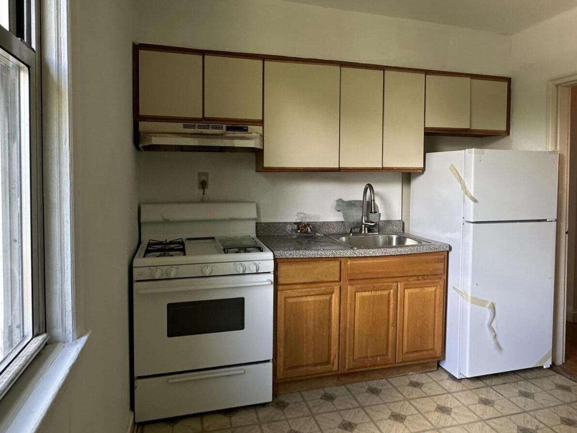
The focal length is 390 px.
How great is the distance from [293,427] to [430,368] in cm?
116

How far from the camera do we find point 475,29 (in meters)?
2.98

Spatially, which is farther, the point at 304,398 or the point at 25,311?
the point at 304,398

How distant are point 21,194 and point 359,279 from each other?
77.6 inches

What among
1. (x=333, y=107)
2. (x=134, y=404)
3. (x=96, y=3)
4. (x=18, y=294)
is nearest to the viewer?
(x=18, y=294)

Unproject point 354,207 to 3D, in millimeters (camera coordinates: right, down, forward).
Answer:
(552, -91, 3124)

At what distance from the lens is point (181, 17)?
96.6 inches

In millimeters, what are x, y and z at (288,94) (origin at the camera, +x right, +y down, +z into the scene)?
(8, -841, 2572)

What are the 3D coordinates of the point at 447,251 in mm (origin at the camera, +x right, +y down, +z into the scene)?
(1128, 236, 2691)

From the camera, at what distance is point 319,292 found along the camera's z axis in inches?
98.0

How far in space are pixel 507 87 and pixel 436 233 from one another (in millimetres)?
1401

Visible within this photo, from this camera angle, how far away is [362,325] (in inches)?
102

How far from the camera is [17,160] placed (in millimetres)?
982

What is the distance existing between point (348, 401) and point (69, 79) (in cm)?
228

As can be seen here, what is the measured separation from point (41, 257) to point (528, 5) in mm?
3149

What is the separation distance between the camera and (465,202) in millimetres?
2517

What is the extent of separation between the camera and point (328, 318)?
253 cm

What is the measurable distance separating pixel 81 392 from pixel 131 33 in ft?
6.49

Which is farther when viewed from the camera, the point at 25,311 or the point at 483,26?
the point at 483,26

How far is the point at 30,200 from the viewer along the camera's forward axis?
1012 millimetres

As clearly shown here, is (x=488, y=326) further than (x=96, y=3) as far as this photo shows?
Yes

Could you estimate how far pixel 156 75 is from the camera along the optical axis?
234 cm

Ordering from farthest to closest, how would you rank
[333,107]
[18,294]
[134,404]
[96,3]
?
[333,107] → [134,404] → [96,3] → [18,294]
